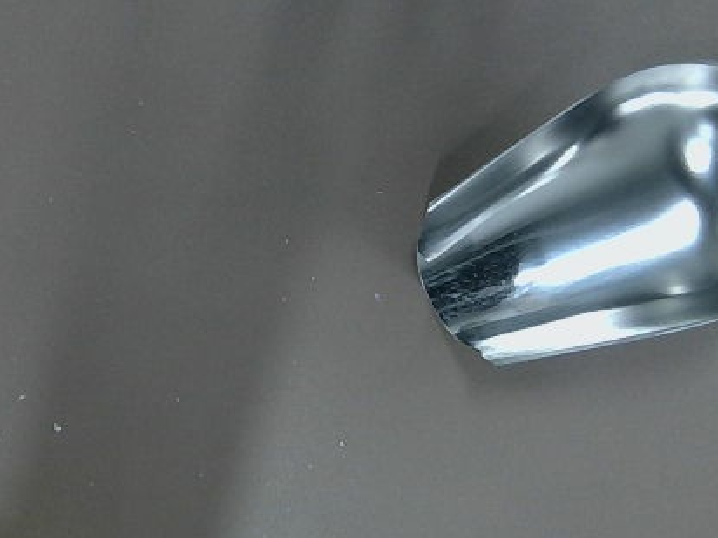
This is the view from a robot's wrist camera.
Depth estimate for the surface at 427,42, please. (Unit: cm)
=> 33.3
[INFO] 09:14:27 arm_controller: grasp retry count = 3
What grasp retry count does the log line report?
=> The log line reports a grasp retry count of 3.
What distance separates the surface at 544,472 from the camera? (Unit: cm)
=> 33.3
Depth to the shiny metal scoop near 628,216, please. (Unit: cm)
=> 31.5
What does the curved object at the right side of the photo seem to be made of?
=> It seems to be made of shiny, silvery metal.
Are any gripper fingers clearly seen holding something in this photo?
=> No, none are clearly seen
In three-dimensional space, how far apart are the shiny metal scoop near 628,216 and the surface at 551,140? (Unit: cm)
=> 4.2
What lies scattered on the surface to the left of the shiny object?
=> Small pale specks or crumbs are scattered on the surface there.
